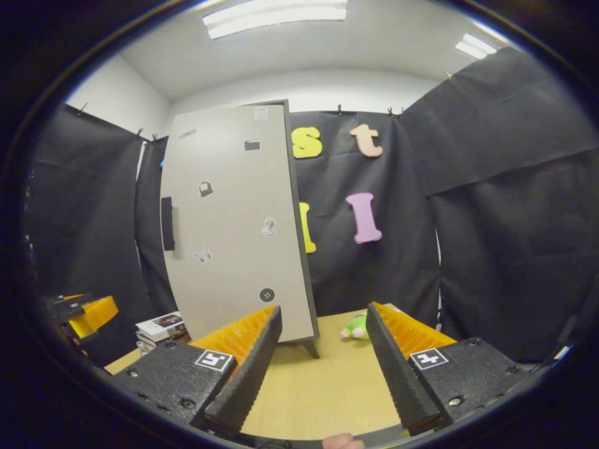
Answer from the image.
Prompt: How distant is the spot at pixel (373, 187) from the spot at pixel (175, 217), in cm? No need to be exact. Just the number.
Response: 104

Prompt: Given the spot at pixel (331, 82) and the spot at pixel (392, 229), return the one closer to the camera.
Response: spot at pixel (392, 229)

Prompt: Let me know the depth of the spot at pixel (175, 217). (in cm) No need to be exact. Just the number.
Response: 46

Prompt: Determine whether the spot at pixel (399, 242) is located at a distance greater than 50 centimeters from the camera.
Response: yes

Prompt: Let me know the depth of the spot at pixel (209, 228). (in cm) No need to be exact. Just the number.
Response: 48

